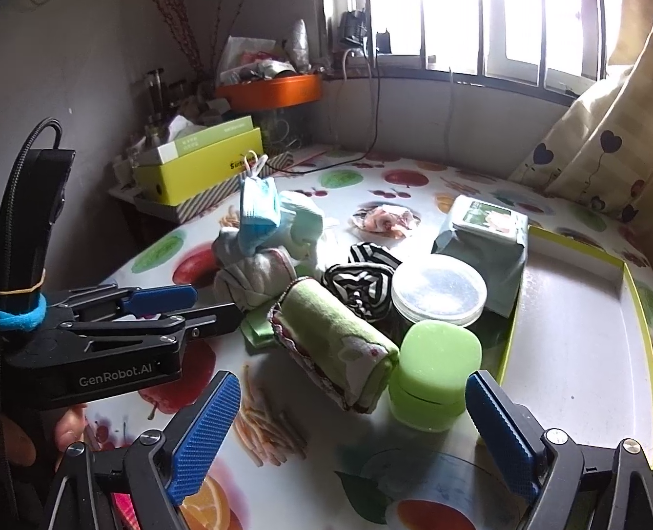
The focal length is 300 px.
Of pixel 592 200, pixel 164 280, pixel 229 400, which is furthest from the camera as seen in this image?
pixel 592 200

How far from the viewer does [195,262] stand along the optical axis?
0.372 meters

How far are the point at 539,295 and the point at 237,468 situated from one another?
0.318 metres

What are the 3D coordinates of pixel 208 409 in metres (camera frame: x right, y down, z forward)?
(-0.040, 0.047, 0.086)

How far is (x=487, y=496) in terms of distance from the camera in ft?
0.407

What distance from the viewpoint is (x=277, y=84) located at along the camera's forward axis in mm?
625

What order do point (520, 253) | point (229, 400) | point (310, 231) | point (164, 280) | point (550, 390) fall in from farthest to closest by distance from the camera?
point (164, 280)
point (310, 231)
point (520, 253)
point (550, 390)
point (229, 400)

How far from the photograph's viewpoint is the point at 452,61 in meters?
0.541

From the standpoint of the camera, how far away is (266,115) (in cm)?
69.8

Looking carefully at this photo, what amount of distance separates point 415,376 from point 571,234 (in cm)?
41.3

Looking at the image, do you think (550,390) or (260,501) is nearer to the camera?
(260,501)

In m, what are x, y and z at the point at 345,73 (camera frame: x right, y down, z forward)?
(0.038, -0.508, 0.675)

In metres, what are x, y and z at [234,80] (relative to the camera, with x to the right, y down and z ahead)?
(-0.257, -0.503, 0.677)

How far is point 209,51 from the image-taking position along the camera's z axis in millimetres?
773

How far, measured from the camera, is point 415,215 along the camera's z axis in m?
0.416

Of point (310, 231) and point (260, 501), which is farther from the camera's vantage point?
point (310, 231)

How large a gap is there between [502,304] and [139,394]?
1.069ft

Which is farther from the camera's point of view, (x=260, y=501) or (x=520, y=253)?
(x=520, y=253)

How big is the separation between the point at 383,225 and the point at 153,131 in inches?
32.71

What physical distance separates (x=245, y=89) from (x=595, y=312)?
0.837 metres

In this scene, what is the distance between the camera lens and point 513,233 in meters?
0.238

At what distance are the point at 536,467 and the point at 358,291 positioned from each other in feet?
0.665

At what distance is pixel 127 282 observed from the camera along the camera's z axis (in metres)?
0.357
